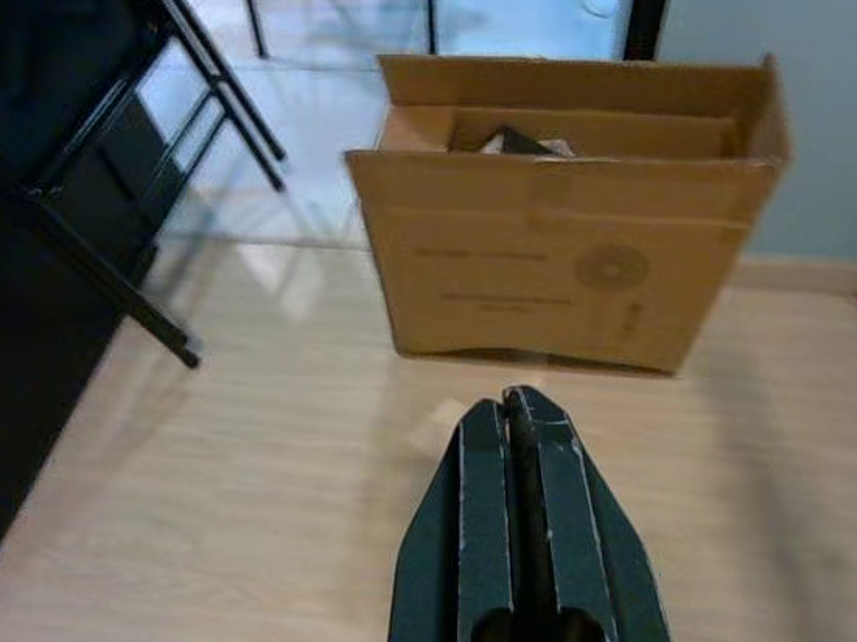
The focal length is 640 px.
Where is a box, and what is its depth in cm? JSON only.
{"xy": [596, 255], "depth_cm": 70.9}
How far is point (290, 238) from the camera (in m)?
1.099
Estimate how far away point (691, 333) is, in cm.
82.2
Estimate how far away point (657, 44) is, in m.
0.730
